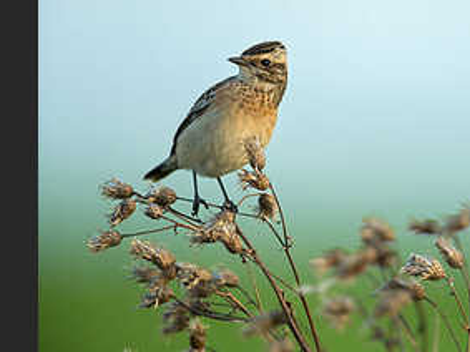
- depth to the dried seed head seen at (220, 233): 612 mm.
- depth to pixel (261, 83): 773 mm.
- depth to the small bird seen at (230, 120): 764 mm.
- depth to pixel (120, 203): 633 mm.
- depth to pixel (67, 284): 939 mm.
